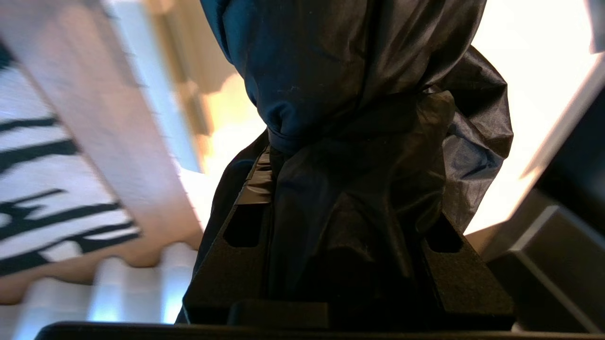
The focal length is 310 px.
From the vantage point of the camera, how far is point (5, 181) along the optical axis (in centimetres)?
61.4

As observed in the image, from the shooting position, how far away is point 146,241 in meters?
0.86

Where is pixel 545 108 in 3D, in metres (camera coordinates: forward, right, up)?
(0.381, 0.307, 0.082)

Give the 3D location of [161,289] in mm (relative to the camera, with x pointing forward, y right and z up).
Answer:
(895, -423, -345)

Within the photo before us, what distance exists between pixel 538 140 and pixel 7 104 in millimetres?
868

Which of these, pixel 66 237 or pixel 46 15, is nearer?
pixel 46 15

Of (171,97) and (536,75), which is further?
(536,75)

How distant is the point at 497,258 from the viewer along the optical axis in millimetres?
751

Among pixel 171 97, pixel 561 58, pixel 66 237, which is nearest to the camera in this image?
pixel 171 97

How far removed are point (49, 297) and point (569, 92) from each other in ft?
3.85

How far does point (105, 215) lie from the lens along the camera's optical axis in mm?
757

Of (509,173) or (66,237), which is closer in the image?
(509,173)

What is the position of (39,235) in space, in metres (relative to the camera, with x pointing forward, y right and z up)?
(0.722, -0.636, -0.150)

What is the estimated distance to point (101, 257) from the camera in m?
0.84

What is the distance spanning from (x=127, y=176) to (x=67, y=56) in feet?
0.94

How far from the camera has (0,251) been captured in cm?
71.5

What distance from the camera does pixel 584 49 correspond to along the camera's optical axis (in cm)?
32.8

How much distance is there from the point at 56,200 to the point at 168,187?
0.772 feet

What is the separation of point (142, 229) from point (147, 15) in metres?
0.77

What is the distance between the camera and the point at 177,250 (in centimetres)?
91.0

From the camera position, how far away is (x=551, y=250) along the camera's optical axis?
0.68 m

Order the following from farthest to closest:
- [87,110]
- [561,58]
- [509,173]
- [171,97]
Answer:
[87,110]
[509,173]
[561,58]
[171,97]

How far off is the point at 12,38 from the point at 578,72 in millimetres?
804
